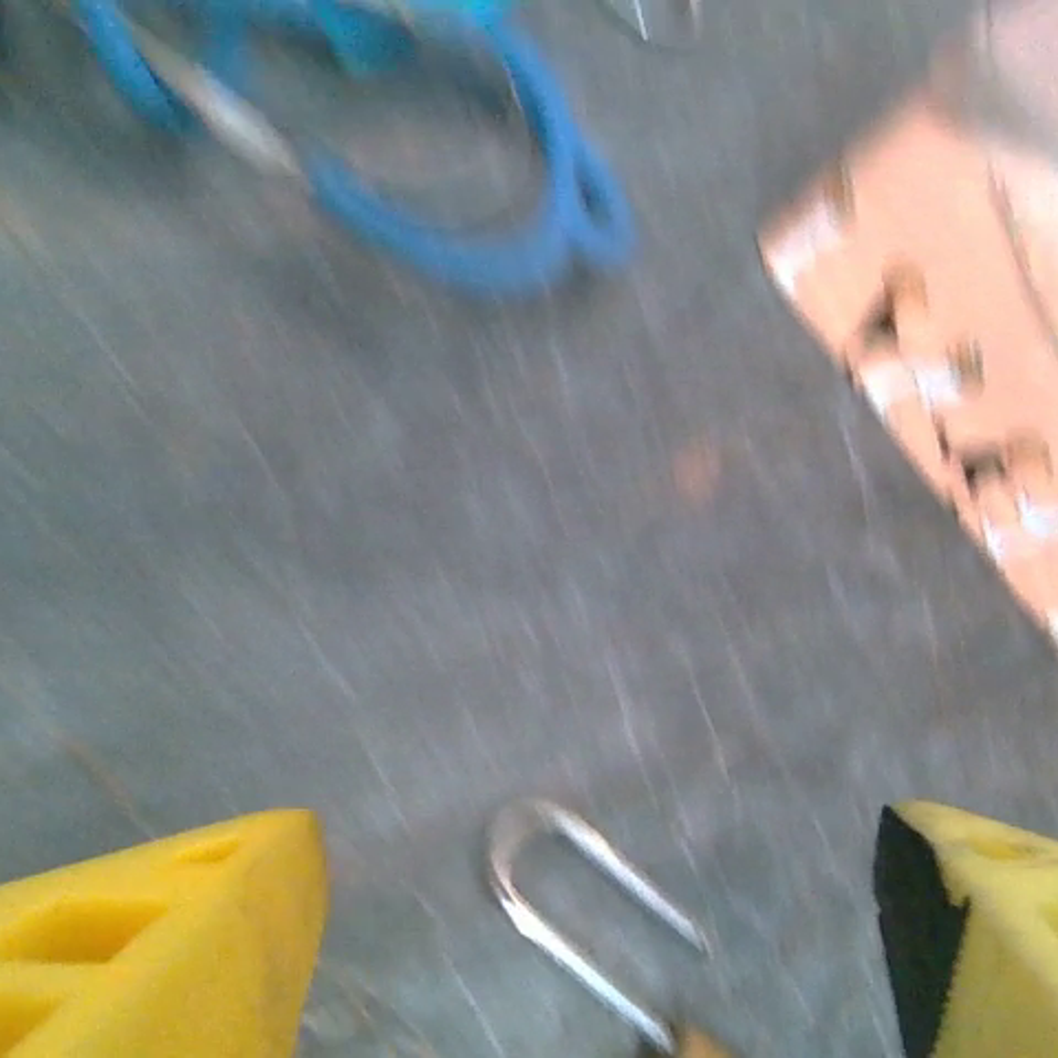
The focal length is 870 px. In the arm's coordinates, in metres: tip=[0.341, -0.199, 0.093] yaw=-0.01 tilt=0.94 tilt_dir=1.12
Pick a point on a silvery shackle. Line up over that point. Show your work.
Silvery shackle: at (560, 942)
Going straight down, the gripper lands at: (368, 859)
Gap right in the image ≈ 0.040 m
Gap up in the image ≈ -0.016 m
Image right, in the arm's axes = (cos(yaw), sin(yaw)) = (cos(-0.01), sin(-0.01)) = (1.000, -0.010)
Image up, in the arm's axes = (-sin(yaw), cos(yaw)) = (0.010, 1.000)
Move = gap right × image right + gap up × image up = 0.040 × (1.000, -0.010) + (-0.016) × (0.010, 1.000) = (0.040, -0.016) m
Goal = tip + move = (0.341, -0.199) + (0.040, -0.016) = (0.381, -0.215) m
Distance to move = √(0.040² + (-0.016)²) = 0.043 m
Lined up already (within 0.02 m)? 0.043 ≥ 0.02, so no
